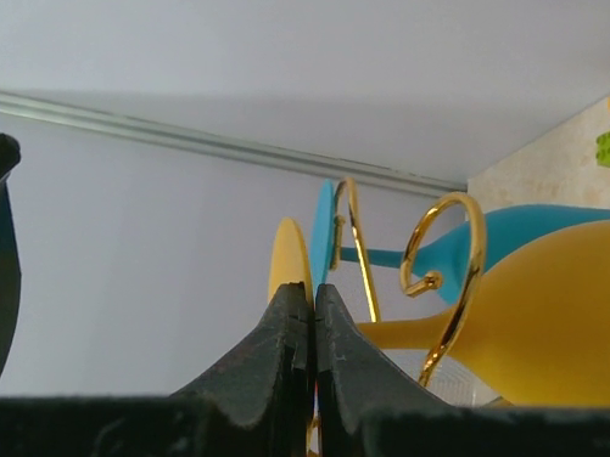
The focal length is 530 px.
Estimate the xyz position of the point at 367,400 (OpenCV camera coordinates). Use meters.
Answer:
(0.008, 0.023, 0.071)

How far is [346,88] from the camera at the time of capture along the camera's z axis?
67.7 centimetres

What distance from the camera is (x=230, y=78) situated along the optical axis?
2.299 ft

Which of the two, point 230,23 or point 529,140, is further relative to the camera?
point 529,140

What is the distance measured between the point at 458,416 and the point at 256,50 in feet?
2.077

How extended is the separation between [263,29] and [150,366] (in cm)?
55.3

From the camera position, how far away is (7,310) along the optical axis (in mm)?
121

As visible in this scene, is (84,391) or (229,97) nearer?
(229,97)

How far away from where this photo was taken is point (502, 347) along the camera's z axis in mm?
163

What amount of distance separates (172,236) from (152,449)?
0.881 meters

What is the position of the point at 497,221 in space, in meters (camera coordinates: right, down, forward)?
(0.099, -0.003, 0.266)

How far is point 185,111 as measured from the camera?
0.825 m

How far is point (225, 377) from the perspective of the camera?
0.082 meters

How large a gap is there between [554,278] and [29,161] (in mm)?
892

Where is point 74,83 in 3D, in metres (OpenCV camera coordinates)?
(-0.340, -0.216, 0.785)

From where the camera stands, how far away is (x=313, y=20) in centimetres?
55.1

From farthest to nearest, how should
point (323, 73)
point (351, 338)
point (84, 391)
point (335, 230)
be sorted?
point (84, 391) > point (323, 73) > point (335, 230) > point (351, 338)

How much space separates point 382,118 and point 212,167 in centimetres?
32.5

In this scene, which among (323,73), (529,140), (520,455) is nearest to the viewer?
(520,455)

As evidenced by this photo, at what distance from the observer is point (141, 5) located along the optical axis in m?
0.572

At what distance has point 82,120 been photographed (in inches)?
34.42

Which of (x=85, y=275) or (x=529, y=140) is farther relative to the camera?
(x=85, y=275)

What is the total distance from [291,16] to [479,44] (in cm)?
19.9
